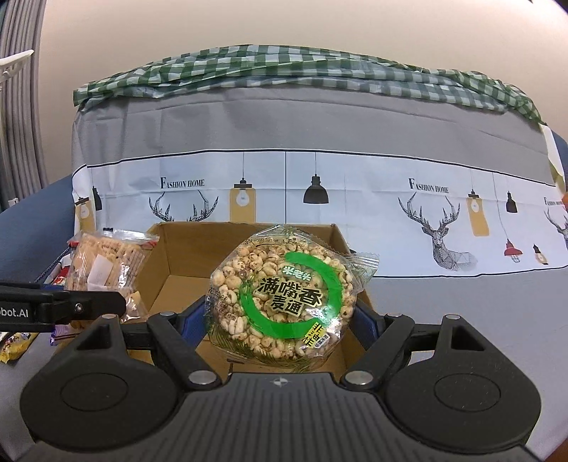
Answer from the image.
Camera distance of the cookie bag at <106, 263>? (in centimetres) The camera is separated from the cookie bag at <106, 263> by 16.2 centimetres.
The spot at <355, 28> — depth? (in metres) The depth of the spot at <355, 28> is 0.612 metres.
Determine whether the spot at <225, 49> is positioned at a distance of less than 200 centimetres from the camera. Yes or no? yes
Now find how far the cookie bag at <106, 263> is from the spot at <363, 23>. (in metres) The estimated distance from the cookie bag at <106, 263> to the spot at <363, 23> is 0.913 metres.
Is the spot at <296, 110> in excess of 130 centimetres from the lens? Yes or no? no
